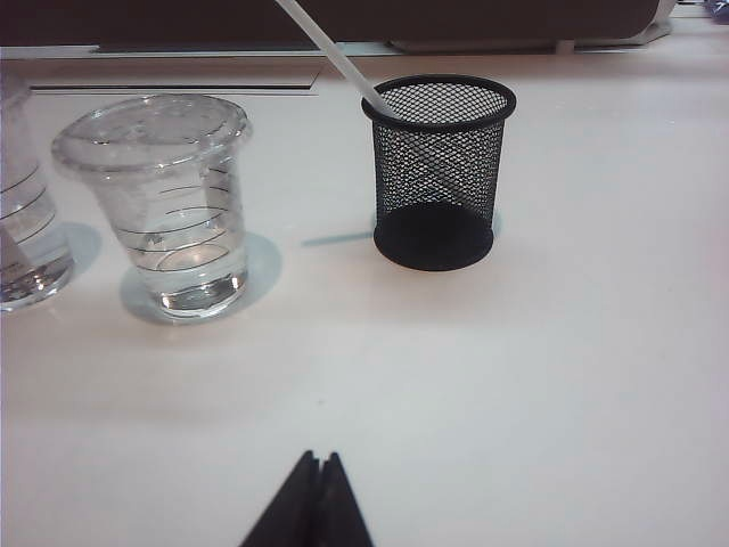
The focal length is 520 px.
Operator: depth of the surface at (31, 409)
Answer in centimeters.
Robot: The distance from the camera to the surface at (31, 409) is 25.7 centimeters.
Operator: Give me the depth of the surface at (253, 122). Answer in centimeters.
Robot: The surface at (253, 122) lies at roughly 54.3 centimeters from the camera.
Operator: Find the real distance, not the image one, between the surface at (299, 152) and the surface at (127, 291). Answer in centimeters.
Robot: Between the surface at (299, 152) and the surface at (127, 291), the distance is 21.6 centimeters.
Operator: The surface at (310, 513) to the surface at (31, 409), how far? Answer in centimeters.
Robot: The surface at (31, 409) lies at a distance from the surface at (310, 513) of about 23.3 centimeters.
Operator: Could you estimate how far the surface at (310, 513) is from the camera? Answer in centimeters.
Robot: The surface at (310, 513) has a depth from the camera of 8.9 centimeters.
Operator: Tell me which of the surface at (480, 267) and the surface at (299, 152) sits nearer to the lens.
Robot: Between the surface at (480, 267) and the surface at (299, 152), the lens is nearest to the surface at (480, 267).
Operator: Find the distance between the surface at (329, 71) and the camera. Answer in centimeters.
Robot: In this image, the depth of the surface at (329, 71) is roughly 67.2 centimeters.
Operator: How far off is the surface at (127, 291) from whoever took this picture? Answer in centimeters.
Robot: Looking through the camera, the surface at (127, 291) is about 32.9 centimeters away.
